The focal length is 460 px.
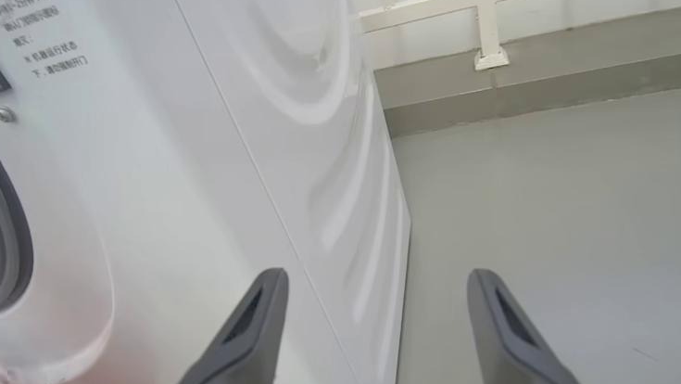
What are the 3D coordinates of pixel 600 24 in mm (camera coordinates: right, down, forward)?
(633, -408, 1125)

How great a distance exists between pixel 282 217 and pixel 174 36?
0.417 ft

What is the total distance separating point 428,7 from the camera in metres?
1.087

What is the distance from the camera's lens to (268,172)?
301 mm

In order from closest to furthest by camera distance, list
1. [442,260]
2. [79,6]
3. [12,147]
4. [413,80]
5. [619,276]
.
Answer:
1. [79,6]
2. [12,147]
3. [619,276]
4. [442,260]
5. [413,80]

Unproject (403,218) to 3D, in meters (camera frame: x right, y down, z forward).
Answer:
(0.102, 0.044, 0.758)

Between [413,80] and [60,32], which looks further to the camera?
[413,80]

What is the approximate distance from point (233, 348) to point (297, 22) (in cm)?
35.9

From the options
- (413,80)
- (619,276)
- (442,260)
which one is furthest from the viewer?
(413,80)

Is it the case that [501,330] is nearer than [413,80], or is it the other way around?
[501,330]

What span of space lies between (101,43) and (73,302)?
0.753 feet

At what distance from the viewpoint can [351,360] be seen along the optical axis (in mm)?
400

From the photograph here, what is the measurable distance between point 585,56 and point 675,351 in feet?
2.384

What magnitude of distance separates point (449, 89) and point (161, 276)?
35.33 inches

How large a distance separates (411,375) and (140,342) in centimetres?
35.7

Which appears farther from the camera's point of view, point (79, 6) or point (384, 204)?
point (384, 204)

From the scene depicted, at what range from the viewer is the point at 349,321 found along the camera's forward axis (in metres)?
0.411

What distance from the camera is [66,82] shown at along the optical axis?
0.210 meters

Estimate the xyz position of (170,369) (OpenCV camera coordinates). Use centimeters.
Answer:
(-13.3, 13.7, 34.2)

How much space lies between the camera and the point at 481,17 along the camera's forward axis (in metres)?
1.078

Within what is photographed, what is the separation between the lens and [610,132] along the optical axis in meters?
0.877

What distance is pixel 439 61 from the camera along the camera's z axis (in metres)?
1.195

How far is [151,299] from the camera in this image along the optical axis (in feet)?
0.955
